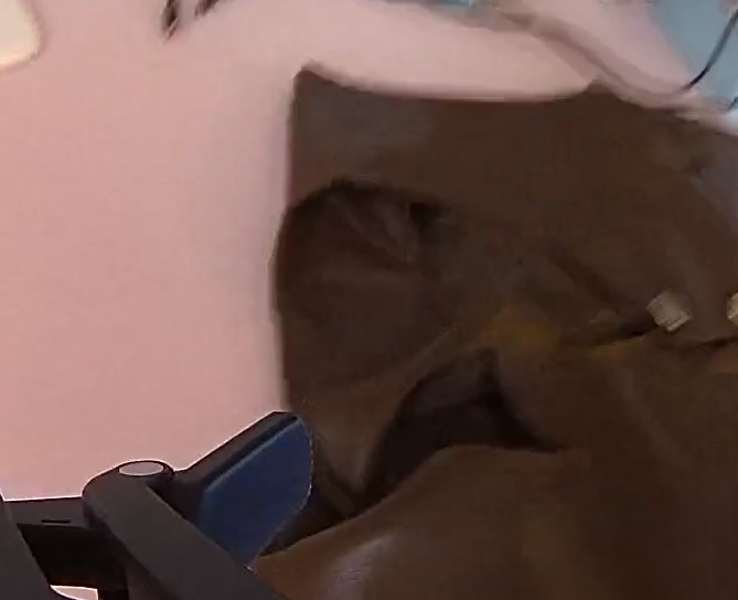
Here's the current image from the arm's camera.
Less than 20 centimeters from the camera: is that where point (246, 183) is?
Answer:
No.
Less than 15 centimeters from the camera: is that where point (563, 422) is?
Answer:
No.
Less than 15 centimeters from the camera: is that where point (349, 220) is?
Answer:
No.
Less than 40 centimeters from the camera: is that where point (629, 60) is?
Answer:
No.
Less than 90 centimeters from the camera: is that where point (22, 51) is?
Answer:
Yes.
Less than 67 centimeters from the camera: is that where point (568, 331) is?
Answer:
Yes.
